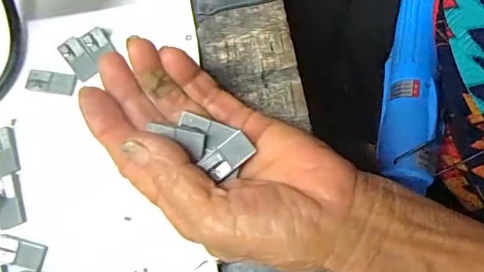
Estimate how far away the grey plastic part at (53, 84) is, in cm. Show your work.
Edge pixels: (27, 79), (75, 85)
Actual span ≈ 2.8 cm
Span in the image = √((75 - 27)² + (85 - 79)²) = 48 px
Focal length ≈ 450 px
Depth = focal length · actual span / span in the image = 450 · 2.8 / 48 = 26.2 cm
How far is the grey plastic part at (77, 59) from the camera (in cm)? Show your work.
Edge pixels: (65, 41), (92, 77)
Actual span ≈ 2.6 cm
Span in the image = √((92 - 65)² + (77 - 41)²) = 45 px
Depth = focal length · actual span / span in the image = 450 · 2.6 / 45 = 26.0 cm
